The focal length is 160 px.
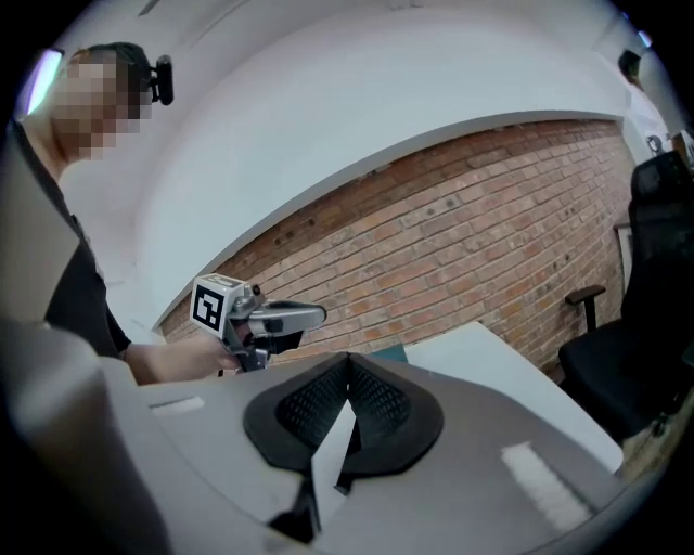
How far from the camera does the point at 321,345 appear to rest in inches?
27.65

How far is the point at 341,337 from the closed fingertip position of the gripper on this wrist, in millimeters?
611

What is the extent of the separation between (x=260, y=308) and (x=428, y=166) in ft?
2.359

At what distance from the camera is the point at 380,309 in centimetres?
62.7

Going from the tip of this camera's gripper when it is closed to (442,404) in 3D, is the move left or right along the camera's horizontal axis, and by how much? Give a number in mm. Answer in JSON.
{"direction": "right", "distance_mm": 43}

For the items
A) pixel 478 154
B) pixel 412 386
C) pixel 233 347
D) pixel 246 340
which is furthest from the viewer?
pixel 478 154

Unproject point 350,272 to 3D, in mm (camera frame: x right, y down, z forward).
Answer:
(2, -5, 647)

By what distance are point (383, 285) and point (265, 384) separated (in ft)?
1.905

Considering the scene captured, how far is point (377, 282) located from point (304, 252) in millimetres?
339

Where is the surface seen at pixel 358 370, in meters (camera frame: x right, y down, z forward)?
(0.005, 0.059, 0.092)

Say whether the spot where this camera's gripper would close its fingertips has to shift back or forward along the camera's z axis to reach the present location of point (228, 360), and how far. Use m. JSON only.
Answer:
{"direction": "forward", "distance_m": 0.091}

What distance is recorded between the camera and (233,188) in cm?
59.8

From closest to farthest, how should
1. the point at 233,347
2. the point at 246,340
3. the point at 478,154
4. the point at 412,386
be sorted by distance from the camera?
the point at 412,386 < the point at 233,347 < the point at 246,340 < the point at 478,154

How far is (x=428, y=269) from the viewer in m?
0.571

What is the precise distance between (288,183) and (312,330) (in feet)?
2.004

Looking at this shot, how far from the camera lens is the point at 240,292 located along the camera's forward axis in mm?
213

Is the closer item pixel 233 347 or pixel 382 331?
pixel 233 347

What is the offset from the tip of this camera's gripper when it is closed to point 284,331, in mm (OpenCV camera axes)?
(-82, 25, 101)

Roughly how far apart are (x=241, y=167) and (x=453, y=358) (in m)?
1.103

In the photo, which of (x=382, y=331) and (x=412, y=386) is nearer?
(x=412, y=386)

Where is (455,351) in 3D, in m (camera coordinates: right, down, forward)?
(0.334, 0.246, 0.436)

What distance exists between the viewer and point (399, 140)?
431 mm

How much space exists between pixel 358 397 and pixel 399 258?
554mm

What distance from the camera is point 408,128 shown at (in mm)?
419

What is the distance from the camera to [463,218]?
0.524m

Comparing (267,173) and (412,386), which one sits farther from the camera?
(267,173)

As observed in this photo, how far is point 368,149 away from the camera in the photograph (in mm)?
458
